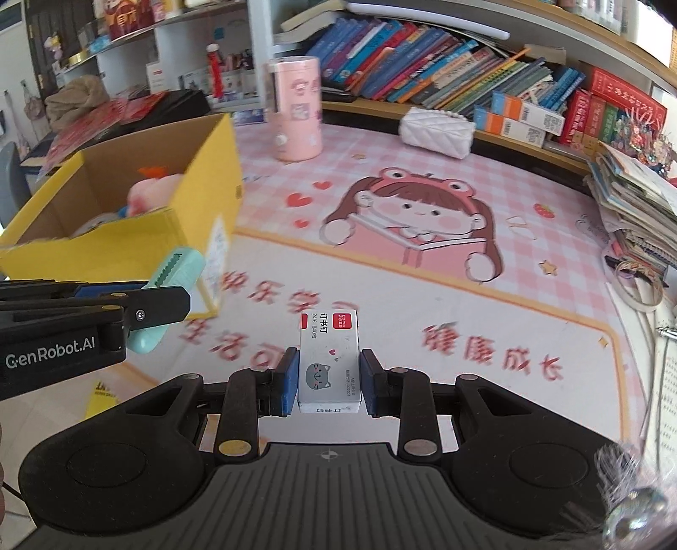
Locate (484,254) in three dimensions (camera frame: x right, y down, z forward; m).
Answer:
(0.176, -0.030, 0.324)

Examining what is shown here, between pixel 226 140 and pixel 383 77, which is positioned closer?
pixel 226 140

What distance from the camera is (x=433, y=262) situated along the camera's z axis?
12.45 inches

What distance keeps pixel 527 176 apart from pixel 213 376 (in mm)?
573

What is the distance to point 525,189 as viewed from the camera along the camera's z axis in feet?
1.419

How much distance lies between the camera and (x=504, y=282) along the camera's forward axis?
0.295 m

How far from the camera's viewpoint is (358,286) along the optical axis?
296mm

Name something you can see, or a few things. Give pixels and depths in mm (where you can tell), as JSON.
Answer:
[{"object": "pink cylinder", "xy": [293, 115], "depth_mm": 420}, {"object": "small white staple box", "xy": [328, 358], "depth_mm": 138}, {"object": "white quilted purse", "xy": [435, 130], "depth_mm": 461}, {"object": "green correction tape", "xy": [185, 269], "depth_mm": 170}, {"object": "tape ring", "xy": [639, 287]}, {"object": "pink cartoon desk mat", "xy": [423, 237], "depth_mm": 345}]

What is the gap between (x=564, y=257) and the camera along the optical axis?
32.3 cm

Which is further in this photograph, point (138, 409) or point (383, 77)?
point (383, 77)

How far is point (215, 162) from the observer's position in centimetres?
28.4

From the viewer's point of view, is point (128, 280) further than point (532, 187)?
No

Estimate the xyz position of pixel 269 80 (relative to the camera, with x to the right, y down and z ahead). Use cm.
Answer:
(-8.4, -29.1, 38.5)

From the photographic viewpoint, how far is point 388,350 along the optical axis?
24.9cm

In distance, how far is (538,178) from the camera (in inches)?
18.39

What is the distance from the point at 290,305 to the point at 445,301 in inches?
5.65

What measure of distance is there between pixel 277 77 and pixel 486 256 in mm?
363

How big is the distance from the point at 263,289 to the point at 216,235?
0.228ft
